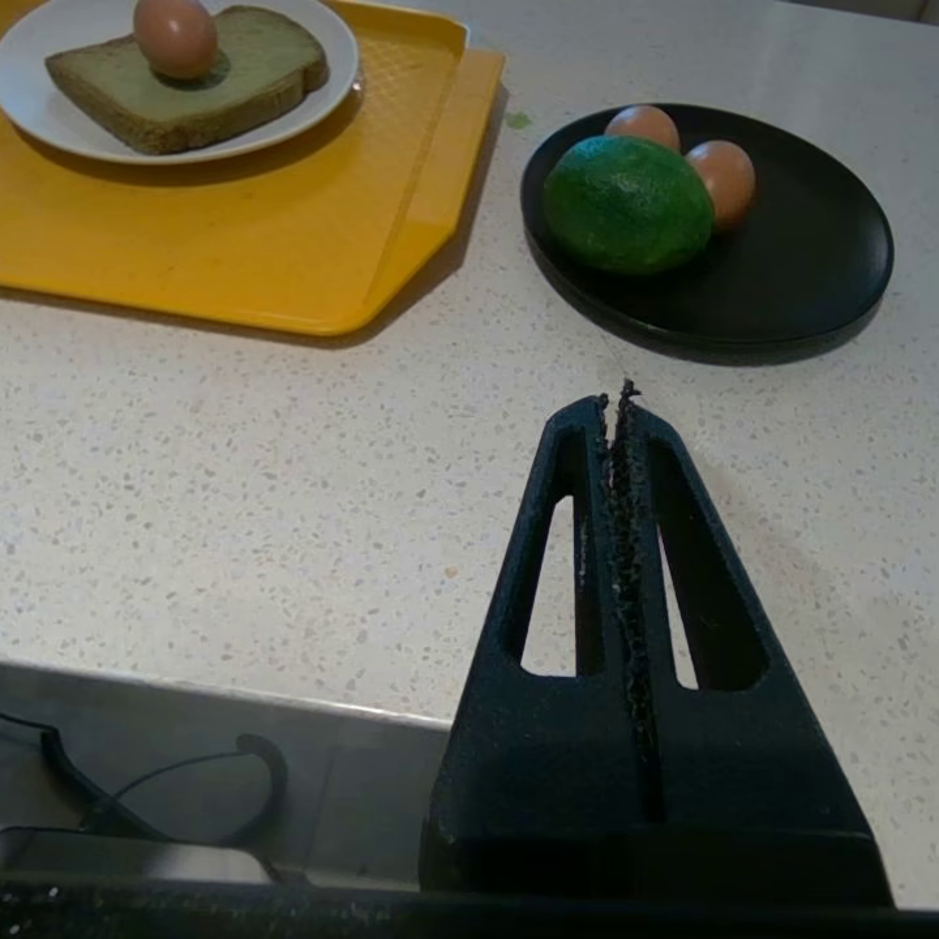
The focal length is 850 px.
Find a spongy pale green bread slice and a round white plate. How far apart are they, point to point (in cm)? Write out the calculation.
Spongy pale green bread slice: pixel (161, 115), depth ≈ 41.1 cm
Round white plate: pixel (16, 89), depth ≈ 44.5 cm
Difference across the image ≈ 9.7 cm
Depth difference = 44.5 − 41.1 = 3.4 cm
Total distance = √(difference across the image² + depth difference²) = √(9.7² + 3.4²) = 10.3 cm
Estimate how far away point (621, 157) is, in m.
0.364
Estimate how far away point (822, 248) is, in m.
0.427
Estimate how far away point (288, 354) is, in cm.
36.7
